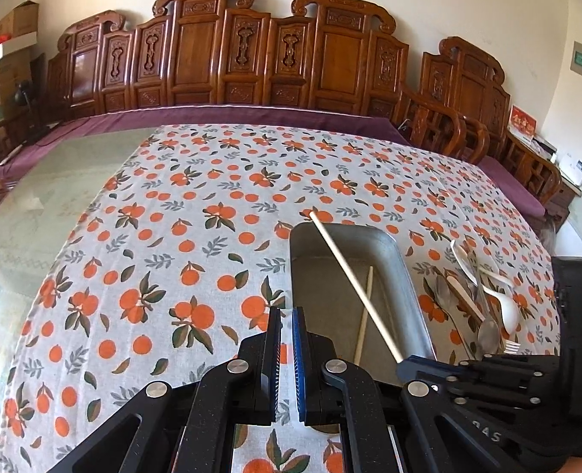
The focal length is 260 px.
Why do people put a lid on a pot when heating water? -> The lid traps heat and steam, so the water boils faster and uses less energy.
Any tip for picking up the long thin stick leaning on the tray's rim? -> Grip it gently near the middle and lift it clear of the rim before moving sideways.
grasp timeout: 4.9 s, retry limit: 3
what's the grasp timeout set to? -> 4.9 s
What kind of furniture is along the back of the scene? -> carved wooden seating
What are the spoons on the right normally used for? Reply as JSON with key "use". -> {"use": "eating, stirring or serving food"}
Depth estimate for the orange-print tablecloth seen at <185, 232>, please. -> approximately 0.328 metres
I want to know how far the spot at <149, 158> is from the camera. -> approximately 0.468 metres
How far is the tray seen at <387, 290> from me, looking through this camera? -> approximately 0.287 metres
